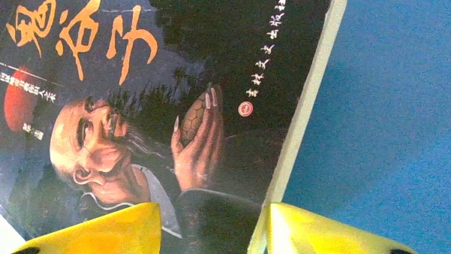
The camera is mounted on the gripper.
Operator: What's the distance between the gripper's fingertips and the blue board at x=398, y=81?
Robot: 9.4 cm.
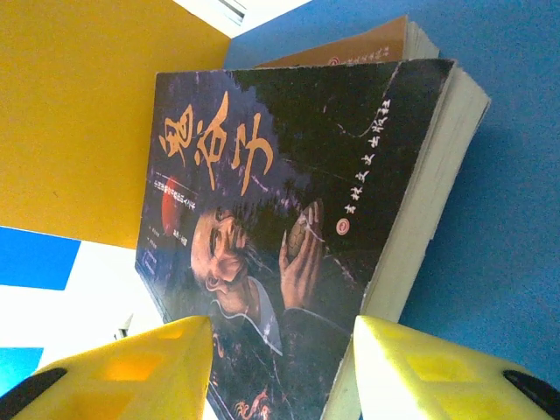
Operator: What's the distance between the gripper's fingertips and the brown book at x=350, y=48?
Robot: 11.0 cm.
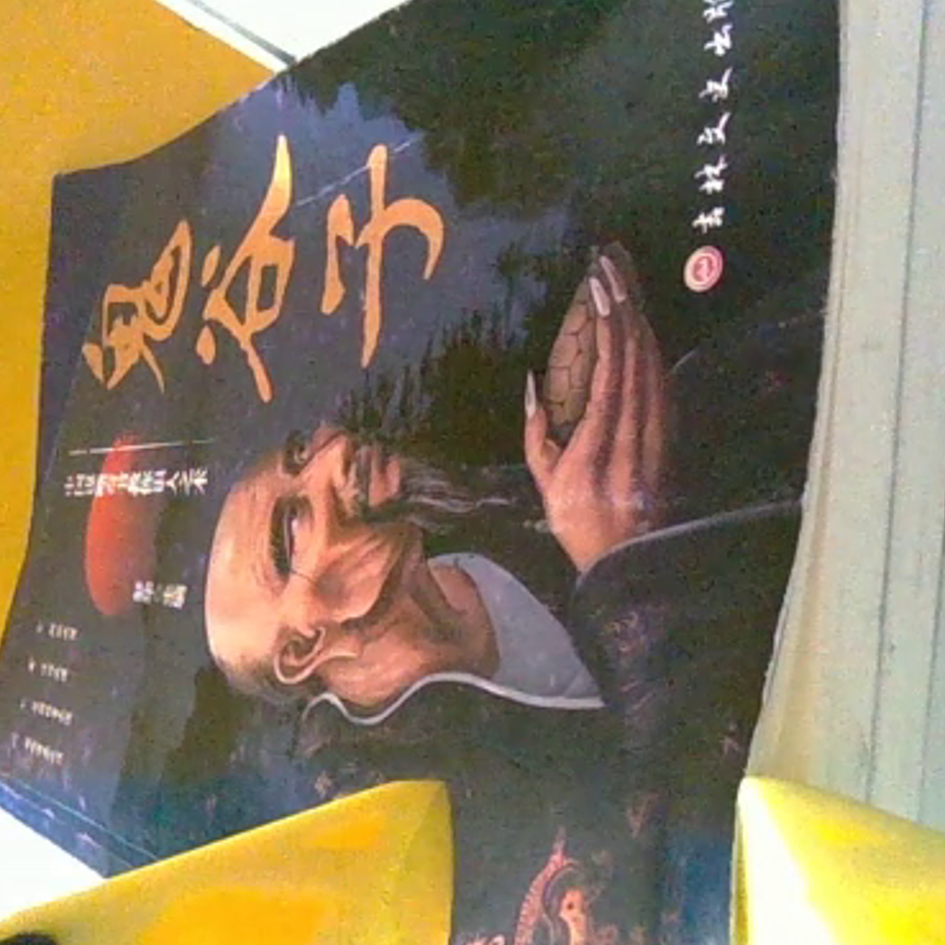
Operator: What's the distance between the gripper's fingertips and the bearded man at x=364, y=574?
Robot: 5.5 cm.
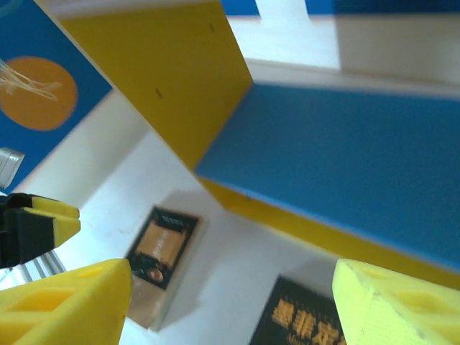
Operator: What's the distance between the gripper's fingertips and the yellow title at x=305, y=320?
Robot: 34.2 cm.
